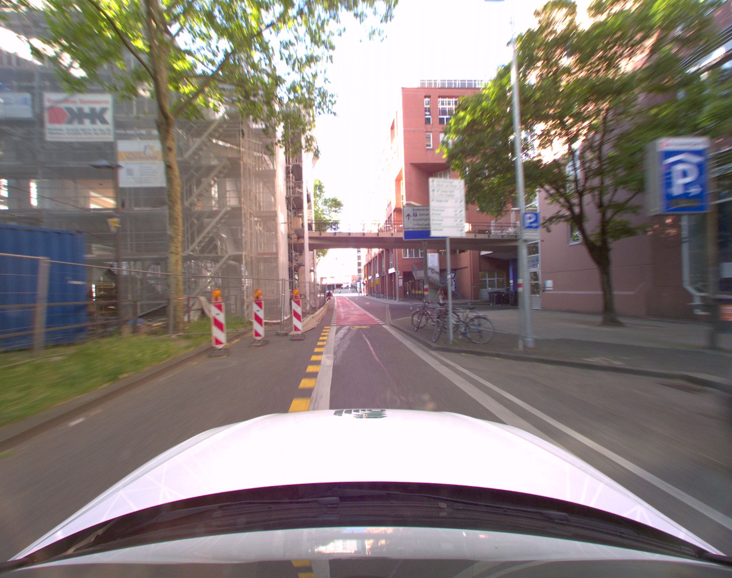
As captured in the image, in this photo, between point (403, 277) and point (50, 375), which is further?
point (403, 277)

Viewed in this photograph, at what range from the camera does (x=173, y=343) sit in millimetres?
7415

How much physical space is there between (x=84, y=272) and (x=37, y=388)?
3.94 metres

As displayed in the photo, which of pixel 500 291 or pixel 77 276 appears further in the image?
pixel 500 291

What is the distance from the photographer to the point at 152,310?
43.3ft

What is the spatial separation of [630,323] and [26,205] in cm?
2712

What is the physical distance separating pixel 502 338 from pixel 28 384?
398 inches

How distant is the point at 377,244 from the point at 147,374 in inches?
791

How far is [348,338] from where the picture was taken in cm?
1028

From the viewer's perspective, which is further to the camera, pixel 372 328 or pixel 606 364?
pixel 372 328

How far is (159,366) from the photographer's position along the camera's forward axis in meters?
6.12

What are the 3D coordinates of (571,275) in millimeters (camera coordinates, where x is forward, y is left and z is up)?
(16550, -10432, 685)

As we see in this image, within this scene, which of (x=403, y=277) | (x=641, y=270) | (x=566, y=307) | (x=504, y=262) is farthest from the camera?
(x=403, y=277)

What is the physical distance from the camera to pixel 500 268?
113 ft

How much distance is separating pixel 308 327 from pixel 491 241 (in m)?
17.8

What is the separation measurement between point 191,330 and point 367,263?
2457 inches

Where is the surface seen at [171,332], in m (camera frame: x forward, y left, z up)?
(9.08, 5.68, -1.25)

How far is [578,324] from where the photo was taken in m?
12.0

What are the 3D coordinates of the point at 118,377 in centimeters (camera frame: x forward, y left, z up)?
(517, 413, -146)

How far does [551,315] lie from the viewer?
620 inches

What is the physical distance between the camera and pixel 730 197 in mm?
9856

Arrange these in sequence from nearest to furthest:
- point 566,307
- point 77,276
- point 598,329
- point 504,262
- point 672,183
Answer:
1. point 672,183
2. point 77,276
3. point 598,329
4. point 566,307
5. point 504,262

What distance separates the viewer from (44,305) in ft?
19.7
